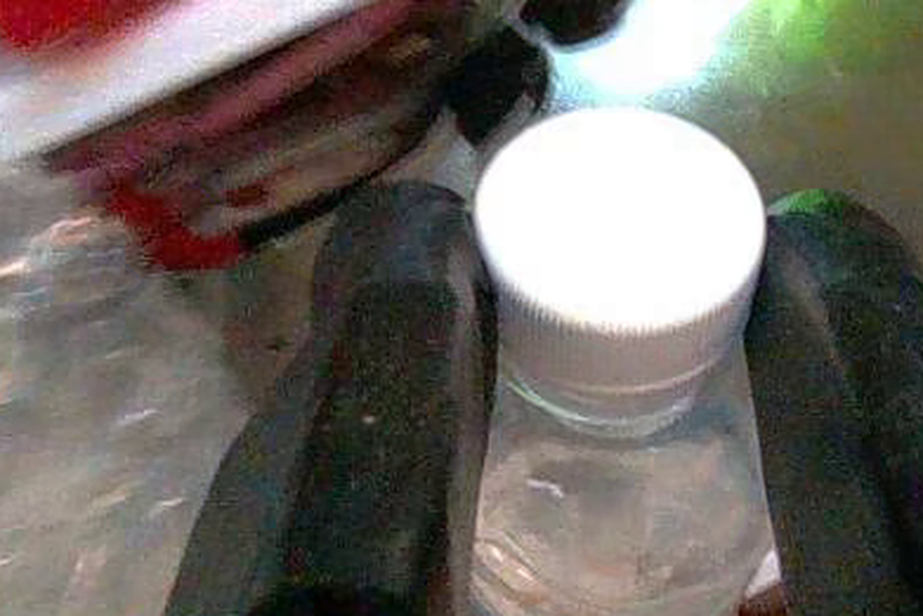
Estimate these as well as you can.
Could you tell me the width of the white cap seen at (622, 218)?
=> 0.025 m.
